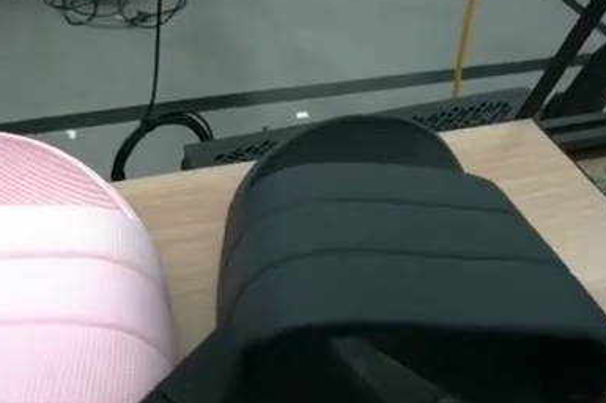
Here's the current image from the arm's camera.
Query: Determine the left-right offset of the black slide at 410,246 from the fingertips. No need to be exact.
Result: right by 3cm
